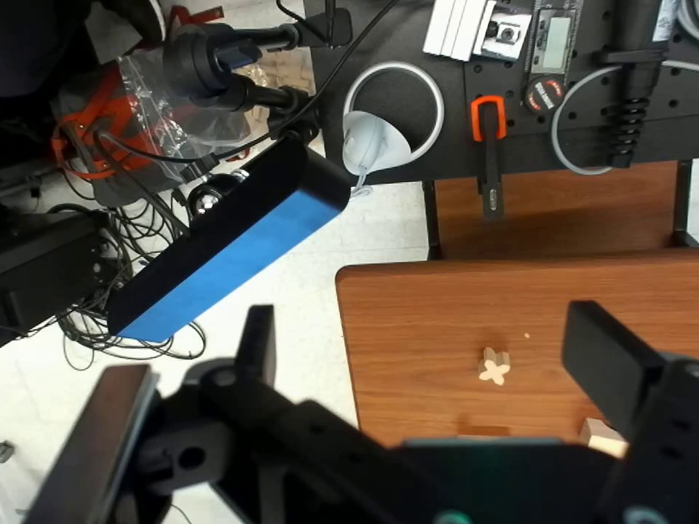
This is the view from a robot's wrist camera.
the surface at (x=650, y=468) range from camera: 80 mm
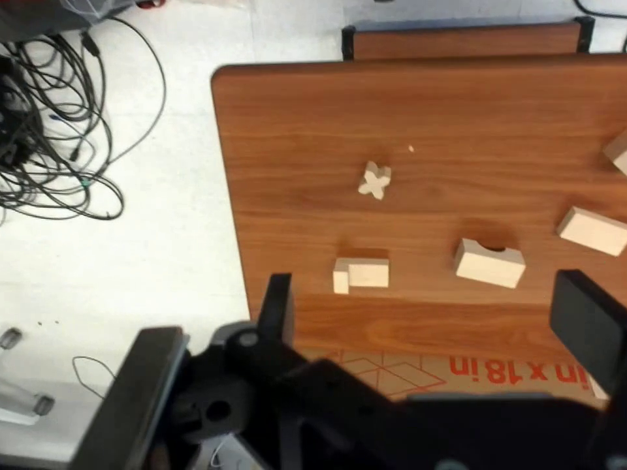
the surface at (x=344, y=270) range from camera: 517 mm
